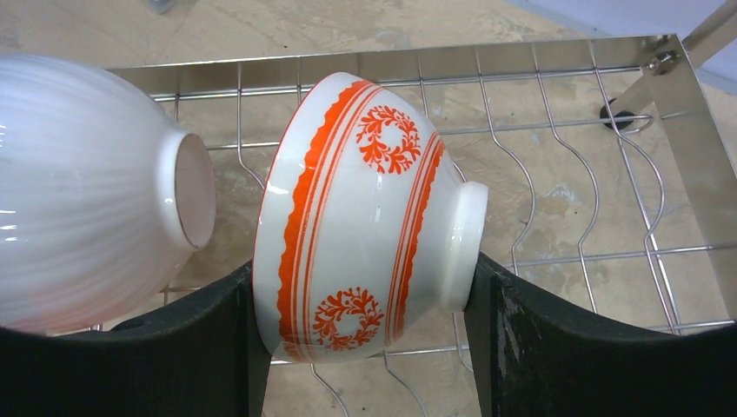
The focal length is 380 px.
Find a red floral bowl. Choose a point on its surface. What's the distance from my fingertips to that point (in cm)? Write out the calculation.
Where the fingertips would meet: at (371, 253), depth ≈ 15.0 cm
Red floral bowl: at (365, 218), depth ≈ 10.1 cm
Ahead = object depth − fingertip depth = 10.1 − 15.0 = -4.9 cm
Right of the fingertips ≈ -0.1 cm
Down from the fingertips ≈ -1.4 cm
Straight-line distance = √(ahead² + right² + down²) = √((-4.9)² + (-0.1)² + (-1.4)²) = 5.1 cm
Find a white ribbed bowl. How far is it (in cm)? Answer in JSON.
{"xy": [88, 192], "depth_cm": 12.8}
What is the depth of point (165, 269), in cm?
16.3
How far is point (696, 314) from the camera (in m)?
0.247
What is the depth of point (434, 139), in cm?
12.0
